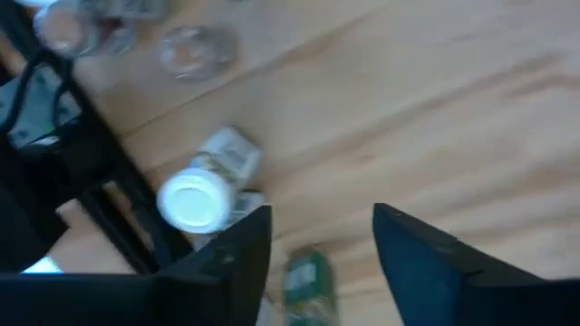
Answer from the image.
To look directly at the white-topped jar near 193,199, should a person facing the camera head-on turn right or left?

Right

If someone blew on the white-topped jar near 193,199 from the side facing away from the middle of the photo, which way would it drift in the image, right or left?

Right

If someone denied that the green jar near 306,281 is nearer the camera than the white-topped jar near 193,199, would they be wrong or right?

Right

